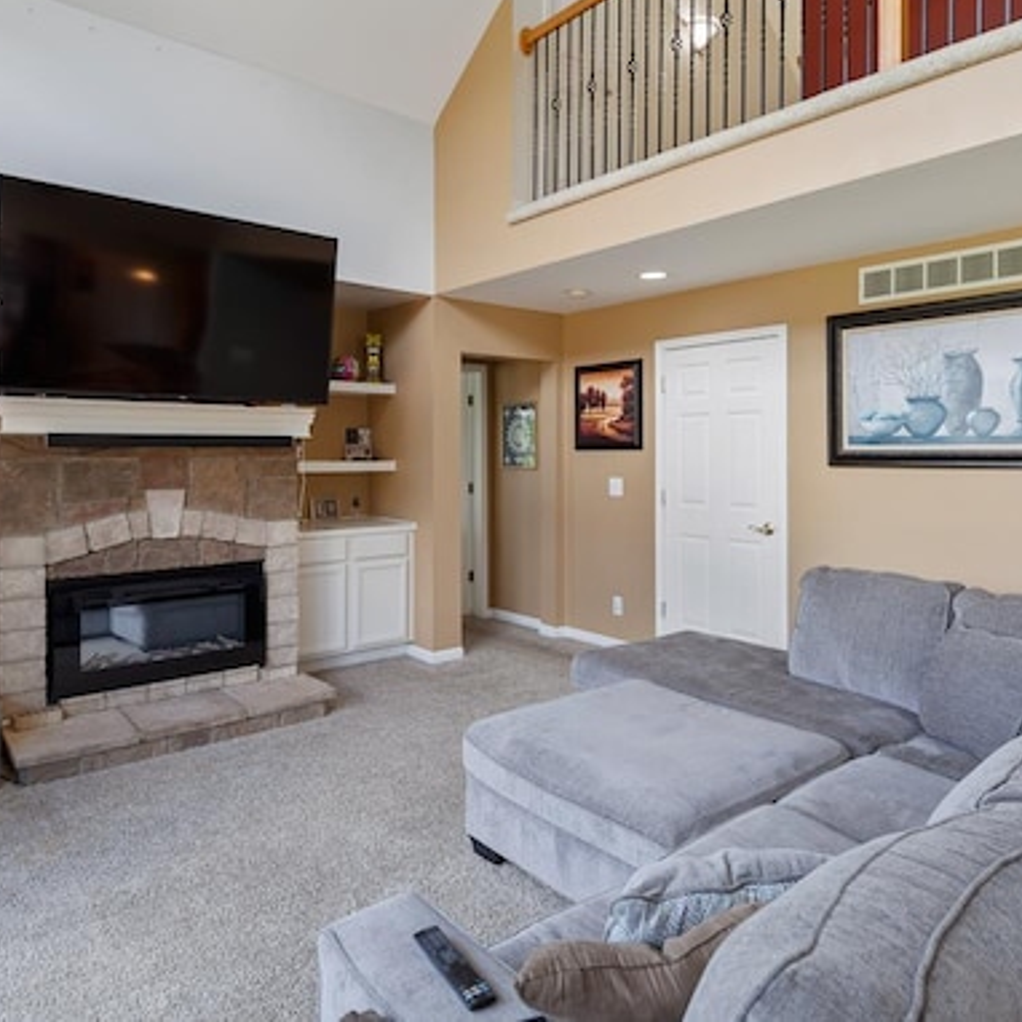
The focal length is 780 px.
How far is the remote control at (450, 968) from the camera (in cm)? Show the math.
Edges: (425, 927), (487, 1007)
True size parallel to the image plane ≈ 14.9 cm
Apparent size = √((487 − 425)² + (1007 − 927)²) = 101 px
Depth = focal length × true size / apparent size = 780 × 14.9 / 101 = 115.1 cm
